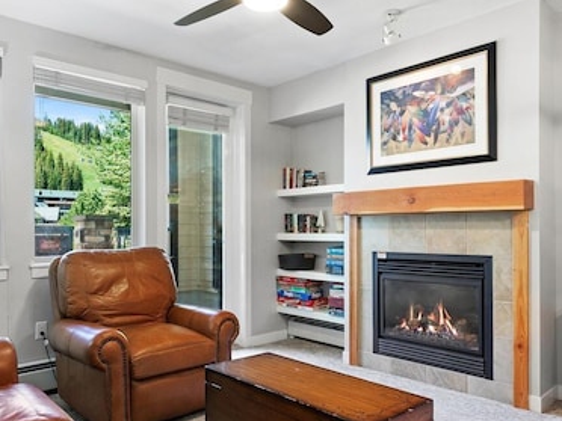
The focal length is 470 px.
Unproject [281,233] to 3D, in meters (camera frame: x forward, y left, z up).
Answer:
(4.93, 0.00, -0.24)

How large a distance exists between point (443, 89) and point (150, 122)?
2290 millimetres

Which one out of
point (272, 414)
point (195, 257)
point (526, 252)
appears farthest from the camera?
point (195, 257)

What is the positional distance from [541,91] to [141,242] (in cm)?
308

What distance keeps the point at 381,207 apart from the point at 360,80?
1.13m

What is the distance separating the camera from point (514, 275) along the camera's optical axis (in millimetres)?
3115

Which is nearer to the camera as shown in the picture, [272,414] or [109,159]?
[272,414]

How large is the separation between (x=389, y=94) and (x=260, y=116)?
4.73 ft

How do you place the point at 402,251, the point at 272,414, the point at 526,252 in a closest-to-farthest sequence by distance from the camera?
the point at 272,414, the point at 526,252, the point at 402,251

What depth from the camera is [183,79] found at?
13.6ft

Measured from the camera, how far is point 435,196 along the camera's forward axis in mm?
3407

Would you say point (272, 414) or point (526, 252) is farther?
point (526, 252)

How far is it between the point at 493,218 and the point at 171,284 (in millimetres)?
2274

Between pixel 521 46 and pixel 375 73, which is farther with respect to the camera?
pixel 375 73

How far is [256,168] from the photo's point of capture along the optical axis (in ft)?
15.5

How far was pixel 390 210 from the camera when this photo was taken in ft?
12.1

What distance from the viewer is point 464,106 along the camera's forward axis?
11.2 ft

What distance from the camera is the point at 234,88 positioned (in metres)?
4.58

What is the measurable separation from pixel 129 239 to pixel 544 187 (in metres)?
3.08

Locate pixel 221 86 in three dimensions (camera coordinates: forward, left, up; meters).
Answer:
(4.46, 0.57, 1.15)

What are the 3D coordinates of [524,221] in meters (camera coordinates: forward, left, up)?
(3.08, -1.53, -0.07)

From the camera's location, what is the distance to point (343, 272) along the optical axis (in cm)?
430

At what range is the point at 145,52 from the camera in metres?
3.84
